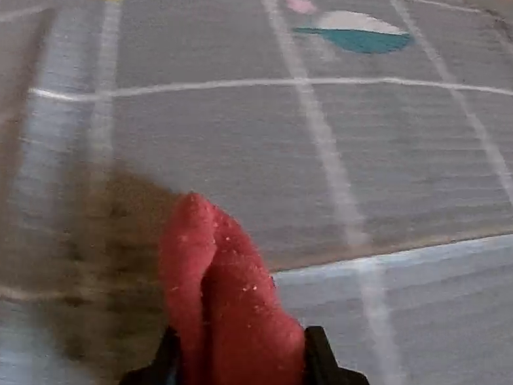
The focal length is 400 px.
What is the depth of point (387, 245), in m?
0.168
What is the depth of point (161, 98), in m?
0.198
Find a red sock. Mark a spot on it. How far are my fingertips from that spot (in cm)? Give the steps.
Where the fingertips would meet: pixel (246, 341), depth ≈ 12.9 cm
Red sock: pixel (232, 335), depth ≈ 10.5 cm
Ahead = object depth - fingertip depth = 10.5 - 12.9 = -2.4 cm
Right of the fingertips ≈ -0.4 cm
Down from the fingertips ≈ -0.9 cm
Total distance = sqrt(ahead^2 + right^2 + down^2) = sqrt((-2.4)^2 + (-0.4)^2 + (-0.9)^2) = 2.6 cm
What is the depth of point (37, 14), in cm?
22.8
